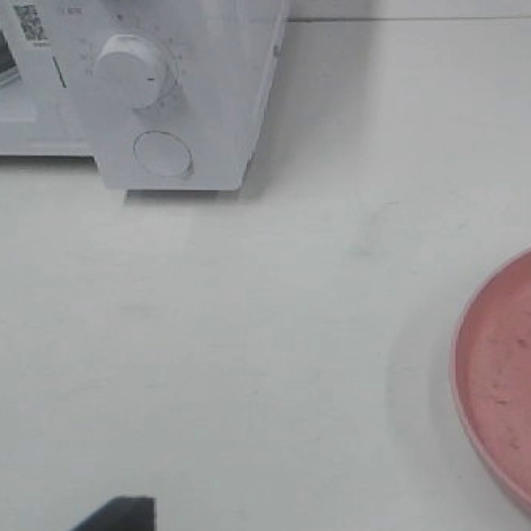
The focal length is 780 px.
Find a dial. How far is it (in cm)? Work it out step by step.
Pixel: (131, 63)
Endpoints: (115, 93), (154, 43)
Size in the image = √((154 - 115)² + (93 - 43)²) = 63 px
True size ≈ 3.5 cm
Distance = focal length · true size / size in the image = 780 · 3.5 / 63 = 43.3 cm
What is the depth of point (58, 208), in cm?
53.9
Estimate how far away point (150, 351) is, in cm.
45.3
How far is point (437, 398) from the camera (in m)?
0.425
